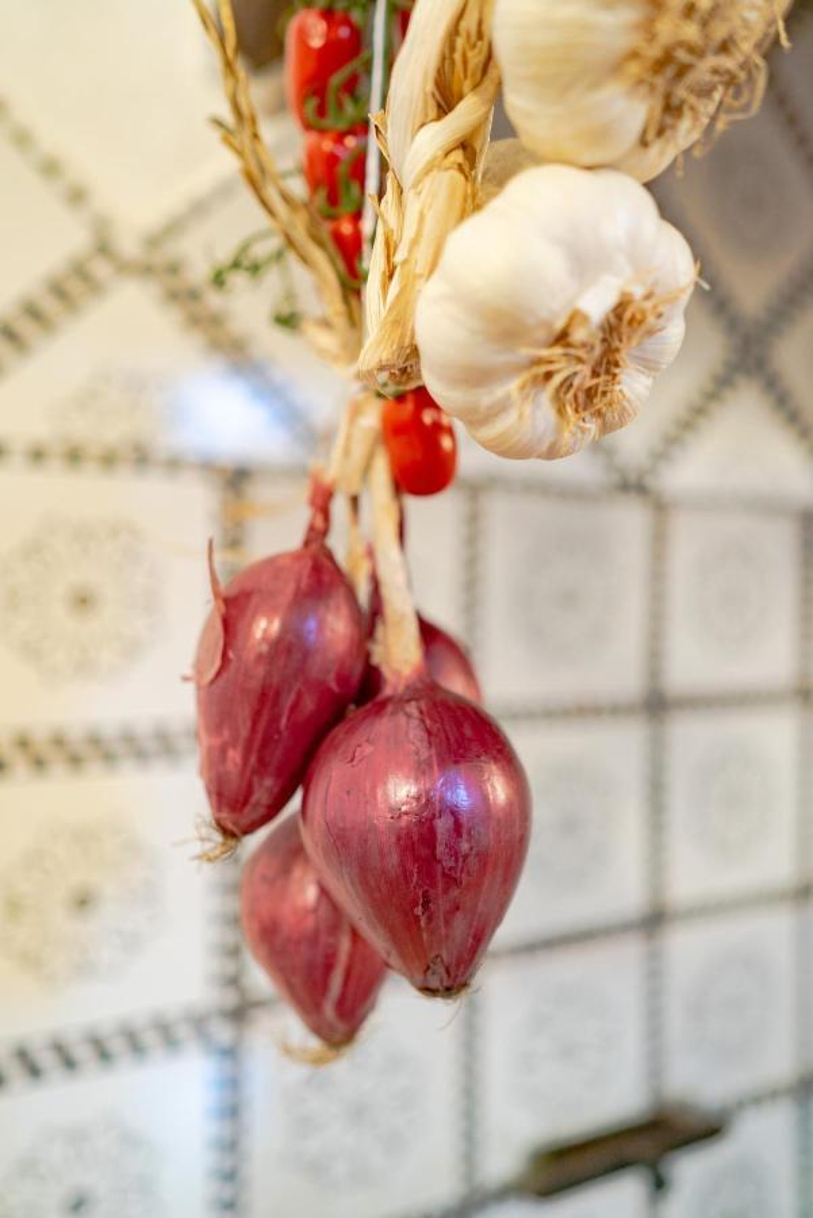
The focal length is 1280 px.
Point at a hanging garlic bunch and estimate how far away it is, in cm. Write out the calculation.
Position in the image: (553, 311)
Edges: (472, 436), (637, 184)
Size in pixels = √((637 − 472)² + (436 − 184)²) = 301 px
Real size ≈ 6.1 cm
Distance from the camera = focal length × real size / size in pixels = 1280 × 6.1 / 301 = 25.9 cm
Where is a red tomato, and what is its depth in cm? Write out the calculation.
Position in the image: (321, 66)
Edges: (319, 8), (326, 125)
Size in pixels = √((326 − 319)² + (125 − 8)²) = 117 px
Real size ≈ 3.6 cm
Distance from the camera = focal length × real size / size in pixels = 1280 × 3.6 / 117 = 39.4 cm
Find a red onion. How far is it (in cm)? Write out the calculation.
Position in the image: (273, 675)
Edges: (227, 835), (328, 491)
Size in pixels = √((328 − 227)² + (835 − 491)²) = 359 px
Real size ≈ 9.4 cm
Distance from the camera = focal length × real size / size in pixels = 1280 × 9.4 / 359 = 33.5 cm
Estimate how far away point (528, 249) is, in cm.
25.2
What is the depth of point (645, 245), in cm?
26.2
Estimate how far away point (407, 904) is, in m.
0.304
